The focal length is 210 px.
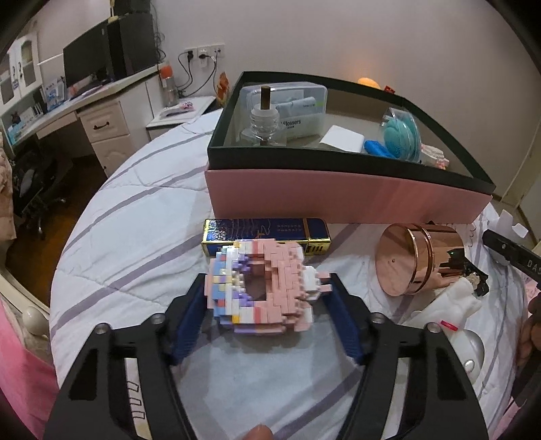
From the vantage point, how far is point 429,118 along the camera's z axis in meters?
0.208

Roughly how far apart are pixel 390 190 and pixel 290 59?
3.975ft

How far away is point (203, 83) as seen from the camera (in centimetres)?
102.9

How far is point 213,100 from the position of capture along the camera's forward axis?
3.491 ft

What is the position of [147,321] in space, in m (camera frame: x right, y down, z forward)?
(-0.049, 0.040, 0.069)

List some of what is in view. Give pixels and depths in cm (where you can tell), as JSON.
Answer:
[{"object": "rose-gold tin", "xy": [419, 261], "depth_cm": 8.7}, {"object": "white figurine", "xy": [453, 305]}, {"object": "glass bottle", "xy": [264, 118]}, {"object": "teal round case", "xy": [402, 134], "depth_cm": 17.3}]

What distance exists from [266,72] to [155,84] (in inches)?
40.55

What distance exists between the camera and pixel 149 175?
0.576 feet

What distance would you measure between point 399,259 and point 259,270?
0.082 m

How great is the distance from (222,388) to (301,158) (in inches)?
5.00

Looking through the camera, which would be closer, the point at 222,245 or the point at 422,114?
the point at 222,245

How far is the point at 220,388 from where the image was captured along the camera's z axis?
7.8cm

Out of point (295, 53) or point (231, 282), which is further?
point (295, 53)

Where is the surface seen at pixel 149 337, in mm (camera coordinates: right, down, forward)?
(-43, 43, 61)

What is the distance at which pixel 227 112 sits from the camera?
14.5 centimetres

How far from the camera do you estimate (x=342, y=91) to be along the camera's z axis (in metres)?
0.263

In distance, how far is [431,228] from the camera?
0.100m

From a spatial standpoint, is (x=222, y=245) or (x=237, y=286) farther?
(x=222, y=245)
